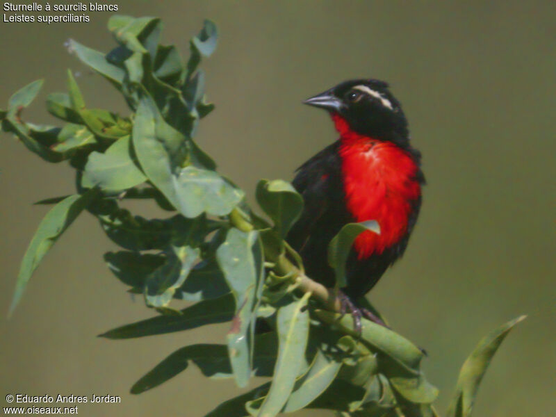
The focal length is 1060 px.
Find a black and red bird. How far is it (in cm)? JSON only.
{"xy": [360, 187], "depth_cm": 46.8}
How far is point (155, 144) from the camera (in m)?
0.29
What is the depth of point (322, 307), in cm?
33.0
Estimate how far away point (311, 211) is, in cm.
47.6
